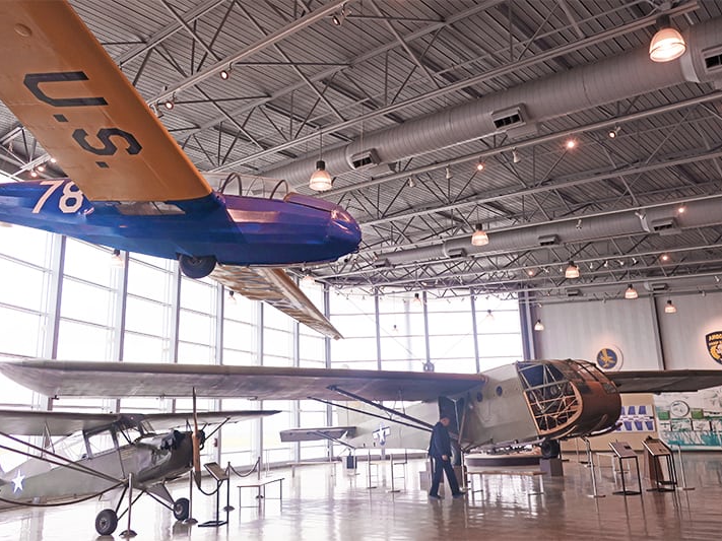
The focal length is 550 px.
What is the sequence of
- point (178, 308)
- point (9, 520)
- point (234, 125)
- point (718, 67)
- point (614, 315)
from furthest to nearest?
point (614, 315)
point (178, 308)
point (234, 125)
point (9, 520)
point (718, 67)

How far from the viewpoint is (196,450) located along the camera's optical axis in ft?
20.7

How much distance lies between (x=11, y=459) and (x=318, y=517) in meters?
8.38

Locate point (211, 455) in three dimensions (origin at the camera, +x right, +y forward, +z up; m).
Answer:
(-4.97, 18.58, -6.16)

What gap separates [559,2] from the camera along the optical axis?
7741 mm

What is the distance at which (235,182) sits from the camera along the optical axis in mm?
4944

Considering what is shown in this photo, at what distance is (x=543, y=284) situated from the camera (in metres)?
26.6

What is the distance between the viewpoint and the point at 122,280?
638 inches

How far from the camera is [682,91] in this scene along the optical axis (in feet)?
36.1

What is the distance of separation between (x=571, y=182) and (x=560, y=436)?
21.5ft

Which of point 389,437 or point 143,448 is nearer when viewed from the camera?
point 143,448

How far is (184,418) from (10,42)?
850 cm

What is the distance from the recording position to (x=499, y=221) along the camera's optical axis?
62.8 ft

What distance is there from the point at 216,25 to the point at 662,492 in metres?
11.2

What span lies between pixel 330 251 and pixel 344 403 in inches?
571

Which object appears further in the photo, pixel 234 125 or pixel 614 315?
pixel 614 315

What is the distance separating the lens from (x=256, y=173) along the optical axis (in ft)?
48.7

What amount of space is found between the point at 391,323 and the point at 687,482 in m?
16.4

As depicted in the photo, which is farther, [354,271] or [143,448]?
[354,271]

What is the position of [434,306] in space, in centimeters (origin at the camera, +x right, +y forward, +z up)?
(363, 2744, -176)

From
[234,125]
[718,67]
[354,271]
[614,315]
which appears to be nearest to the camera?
[718,67]

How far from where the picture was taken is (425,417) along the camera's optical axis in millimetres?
12100

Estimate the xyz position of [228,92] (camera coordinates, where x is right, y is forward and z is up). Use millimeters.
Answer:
(-2683, 11343, 3615)
